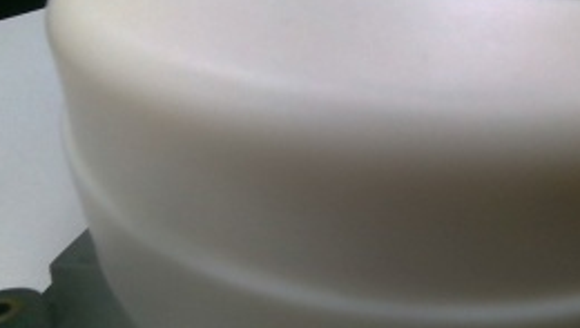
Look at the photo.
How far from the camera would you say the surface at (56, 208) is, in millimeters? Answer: About 202 millimeters.
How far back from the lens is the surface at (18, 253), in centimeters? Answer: About 18.3 centimeters.
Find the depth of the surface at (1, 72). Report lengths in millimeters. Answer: About 307 millimeters.
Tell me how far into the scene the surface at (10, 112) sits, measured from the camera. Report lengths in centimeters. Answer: About 26.8 centimeters.
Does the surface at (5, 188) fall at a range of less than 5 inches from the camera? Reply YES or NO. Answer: NO.
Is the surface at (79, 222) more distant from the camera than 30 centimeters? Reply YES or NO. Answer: NO.
